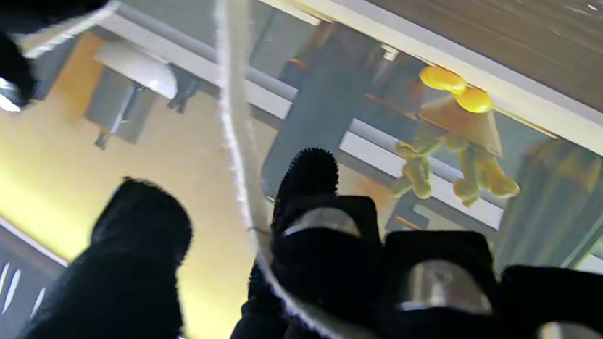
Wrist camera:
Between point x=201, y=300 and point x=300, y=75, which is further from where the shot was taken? point x=201, y=300
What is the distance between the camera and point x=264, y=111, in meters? approx. 0.538 m
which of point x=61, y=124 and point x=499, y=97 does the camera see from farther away point x=61, y=124
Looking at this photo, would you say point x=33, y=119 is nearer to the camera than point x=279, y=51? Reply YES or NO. NO
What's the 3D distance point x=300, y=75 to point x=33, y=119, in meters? approx. 0.437 m
